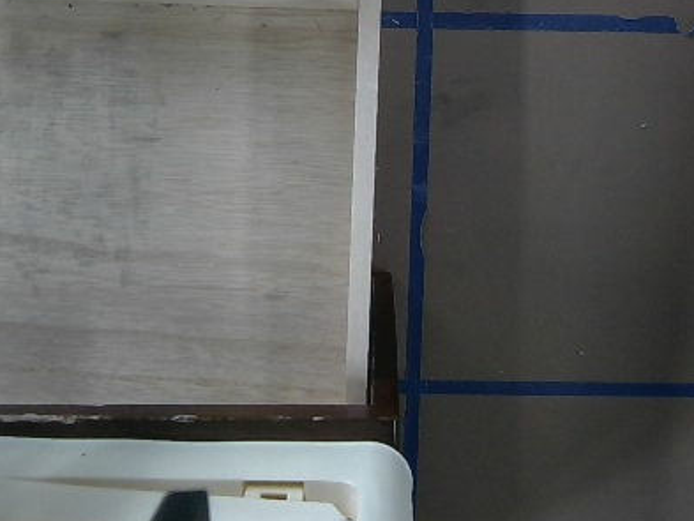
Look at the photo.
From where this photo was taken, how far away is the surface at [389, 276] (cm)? Approximately 52.5 cm.
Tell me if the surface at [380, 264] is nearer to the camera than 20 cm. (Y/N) N.
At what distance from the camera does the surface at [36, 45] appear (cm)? Approximately 38.1 cm.
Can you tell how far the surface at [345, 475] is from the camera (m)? Approximately 0.308 m.
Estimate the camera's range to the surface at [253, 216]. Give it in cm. Approximately 39.0 cm.
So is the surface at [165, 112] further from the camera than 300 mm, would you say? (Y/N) Y.
